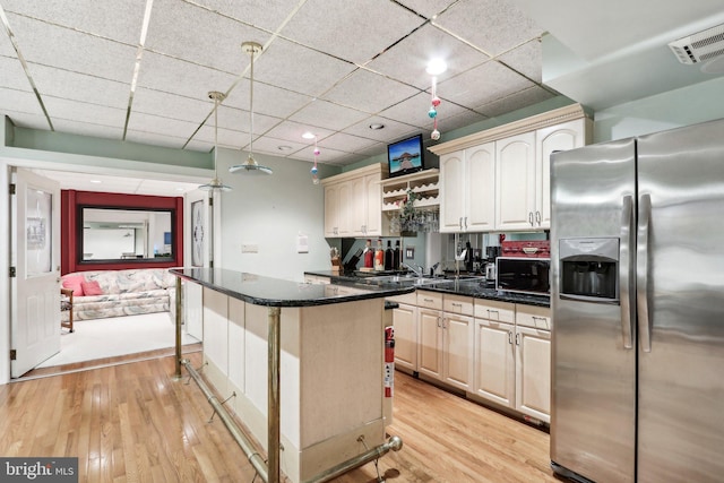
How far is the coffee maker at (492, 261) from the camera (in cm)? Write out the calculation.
Endpoints: (494, 246), (493, 282)
Actual size ~ 35.2 cm
Size in the image = sqrt((494 - 493)**2 + (282 - 246)**2) = 36 px
Focal length ~ 360 px
Depth = focal length * actual size / size in the image = 360 * 35.2 / 36 = 352.0 cm
